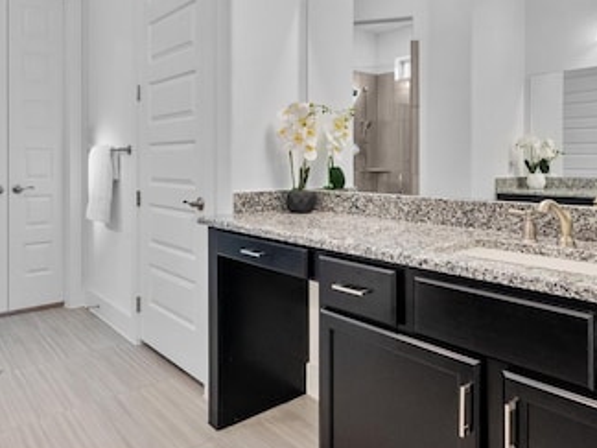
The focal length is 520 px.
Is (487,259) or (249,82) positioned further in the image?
(249,82)

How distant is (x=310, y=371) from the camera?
8.37ft

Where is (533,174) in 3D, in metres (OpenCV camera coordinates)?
(0.75, -0.17, 1.69)

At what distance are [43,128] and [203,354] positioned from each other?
2245mm

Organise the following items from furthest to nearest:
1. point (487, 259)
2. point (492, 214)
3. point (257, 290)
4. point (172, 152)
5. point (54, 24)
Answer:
point (54, 24), point (172, 152), point (257, 290), point (492, 214), point (487, 259)

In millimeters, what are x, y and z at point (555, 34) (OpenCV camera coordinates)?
(811, -607, 1619)

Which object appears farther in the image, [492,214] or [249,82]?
[249,82]

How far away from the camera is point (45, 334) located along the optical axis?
131 inches

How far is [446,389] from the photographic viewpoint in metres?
1.28

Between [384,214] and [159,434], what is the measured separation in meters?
1.28

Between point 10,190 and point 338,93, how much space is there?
2.59 metres

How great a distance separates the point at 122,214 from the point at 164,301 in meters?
0.79

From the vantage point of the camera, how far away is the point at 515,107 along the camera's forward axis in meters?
1.71

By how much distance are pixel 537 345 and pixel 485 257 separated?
0.29m

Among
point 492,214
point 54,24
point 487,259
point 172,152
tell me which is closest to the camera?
point 487,259

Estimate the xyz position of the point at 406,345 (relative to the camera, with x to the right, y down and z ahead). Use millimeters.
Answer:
(268, 298, 1360)

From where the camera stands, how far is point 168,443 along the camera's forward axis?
213 cm

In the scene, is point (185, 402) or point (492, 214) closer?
point (492, 214)

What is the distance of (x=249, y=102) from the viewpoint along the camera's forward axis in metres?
2.28

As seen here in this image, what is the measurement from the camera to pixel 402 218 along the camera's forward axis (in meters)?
2.06

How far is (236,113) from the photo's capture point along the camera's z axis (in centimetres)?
224

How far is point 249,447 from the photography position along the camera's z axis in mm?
2121

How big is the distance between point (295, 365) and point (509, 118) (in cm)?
145
